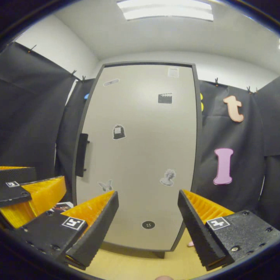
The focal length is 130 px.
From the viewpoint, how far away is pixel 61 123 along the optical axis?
1079mm

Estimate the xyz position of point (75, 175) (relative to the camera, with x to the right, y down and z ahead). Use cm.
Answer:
(-20.0, 12.2, 33.5)

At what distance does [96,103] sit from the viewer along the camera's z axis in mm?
414

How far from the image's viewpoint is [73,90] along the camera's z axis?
3.920ft

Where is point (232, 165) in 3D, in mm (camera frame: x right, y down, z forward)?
(666, 206, 702)

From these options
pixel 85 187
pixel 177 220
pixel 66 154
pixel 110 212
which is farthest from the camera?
pixel 66 154

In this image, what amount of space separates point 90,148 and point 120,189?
0.175 m

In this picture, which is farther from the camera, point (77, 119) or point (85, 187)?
point (77, 119)

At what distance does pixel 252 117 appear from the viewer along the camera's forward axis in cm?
70.5

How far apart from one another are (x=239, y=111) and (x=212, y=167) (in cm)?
56.3

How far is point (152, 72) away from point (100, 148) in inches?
14.03

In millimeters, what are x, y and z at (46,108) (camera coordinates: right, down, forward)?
(-869, -330, 876)

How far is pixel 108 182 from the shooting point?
0.348m

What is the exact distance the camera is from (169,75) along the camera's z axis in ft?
1.252

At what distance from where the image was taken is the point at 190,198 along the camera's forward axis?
4.52 inches

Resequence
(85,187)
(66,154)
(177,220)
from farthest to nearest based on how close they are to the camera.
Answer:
(66,154) → (85,187) → (177,220)

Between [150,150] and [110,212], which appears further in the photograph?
[150,150]

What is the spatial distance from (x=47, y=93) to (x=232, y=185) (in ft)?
5.937

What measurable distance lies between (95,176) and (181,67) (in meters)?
0.533

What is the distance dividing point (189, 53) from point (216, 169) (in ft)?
6.590

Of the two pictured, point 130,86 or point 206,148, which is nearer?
point 130,86

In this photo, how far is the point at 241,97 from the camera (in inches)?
29.78

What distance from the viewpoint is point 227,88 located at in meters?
0.804
